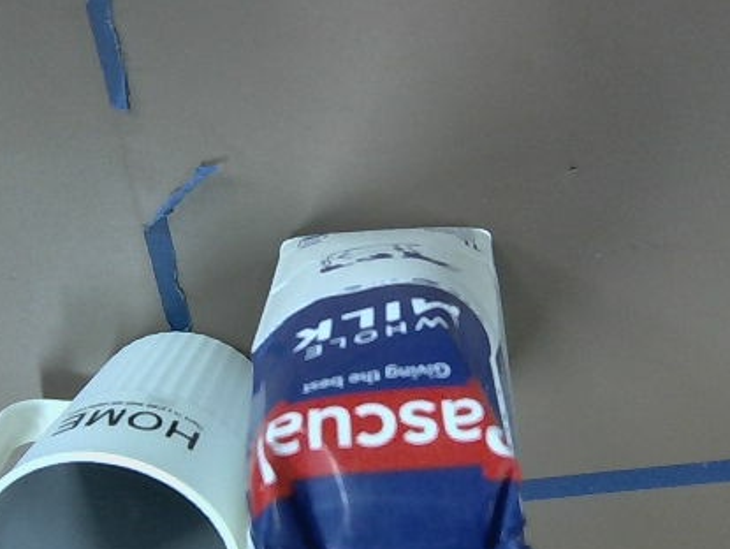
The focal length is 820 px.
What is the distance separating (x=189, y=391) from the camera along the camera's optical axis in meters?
0.269

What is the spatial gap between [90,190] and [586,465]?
0.219m

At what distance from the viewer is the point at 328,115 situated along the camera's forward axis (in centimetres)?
28.6

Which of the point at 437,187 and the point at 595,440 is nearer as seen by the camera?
the point at 437,187

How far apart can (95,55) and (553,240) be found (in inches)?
6.81

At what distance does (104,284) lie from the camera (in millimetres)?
310

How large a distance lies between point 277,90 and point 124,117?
0.183 ft

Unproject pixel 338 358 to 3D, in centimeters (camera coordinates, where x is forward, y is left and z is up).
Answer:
(17.2, 0.6, -1.8)

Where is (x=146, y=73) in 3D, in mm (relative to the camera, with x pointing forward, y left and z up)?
(284, 76, 70)

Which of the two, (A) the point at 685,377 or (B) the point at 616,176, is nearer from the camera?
(B) the point at 616,176

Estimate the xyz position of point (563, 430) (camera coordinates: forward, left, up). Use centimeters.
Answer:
(32.2, -7.8, -6.1)

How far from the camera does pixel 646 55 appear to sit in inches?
10.83

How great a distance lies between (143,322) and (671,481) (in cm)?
21.7

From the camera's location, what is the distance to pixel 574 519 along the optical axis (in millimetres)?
335

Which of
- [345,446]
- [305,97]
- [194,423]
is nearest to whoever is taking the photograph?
[345,446]

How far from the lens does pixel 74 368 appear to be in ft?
1.060

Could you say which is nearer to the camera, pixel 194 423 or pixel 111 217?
pixel 194 423

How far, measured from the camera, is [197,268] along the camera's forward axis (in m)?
0.307

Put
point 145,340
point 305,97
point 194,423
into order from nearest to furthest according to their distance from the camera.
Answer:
point 194,423
point 305,97
point 145,340

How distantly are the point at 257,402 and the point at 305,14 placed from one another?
151 mm

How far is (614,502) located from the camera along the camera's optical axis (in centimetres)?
33.1

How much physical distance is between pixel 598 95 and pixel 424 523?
183 mm

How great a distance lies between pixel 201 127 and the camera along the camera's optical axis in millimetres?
289
